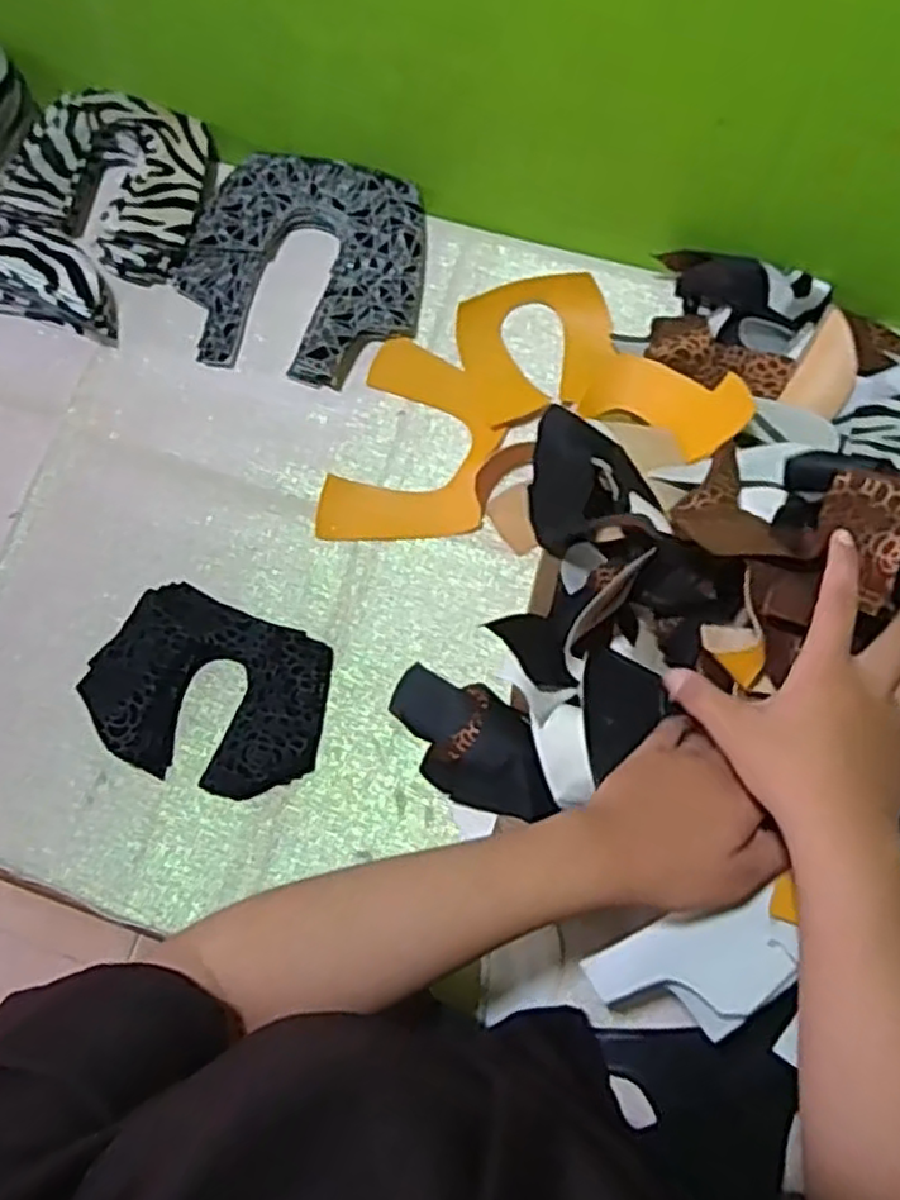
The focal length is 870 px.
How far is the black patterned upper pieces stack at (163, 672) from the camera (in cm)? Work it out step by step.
Edge pixels: (89, 660), (317, 754)
Physical size ≈ 17.3 cm
Size in the image = √((317 - 89)² + (754 - 660)²) = 247 px
Distance from the camera = focal length × physical size / size in the image = 870 × 17.3 / 247 = 60.9 cm
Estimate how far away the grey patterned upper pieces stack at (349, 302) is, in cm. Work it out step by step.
Edge pixels: (173, 274), (423, 274)
Physical size ≈ 20.3 cm
Size in the image = 423 - 173 = 250 px
Distance from the camera = focal length × physical size / size in the image = 870 × 20.3 / 250 = 70.6 cm
